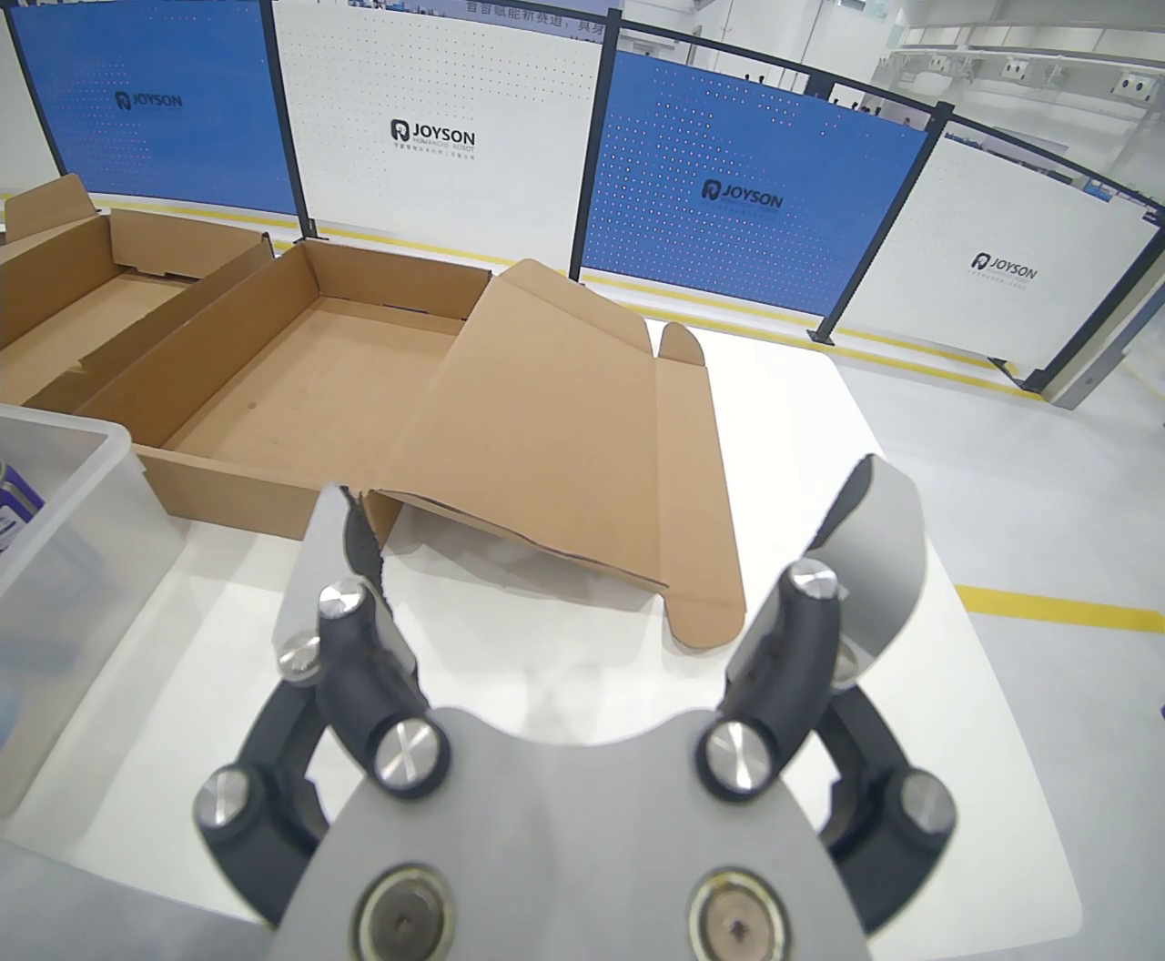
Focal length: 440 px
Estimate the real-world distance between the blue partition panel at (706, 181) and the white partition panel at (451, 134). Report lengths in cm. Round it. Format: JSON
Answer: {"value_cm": 123}
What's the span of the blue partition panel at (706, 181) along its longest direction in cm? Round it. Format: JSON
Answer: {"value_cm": 142}
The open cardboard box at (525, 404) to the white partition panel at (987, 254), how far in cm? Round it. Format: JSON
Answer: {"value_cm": 292}
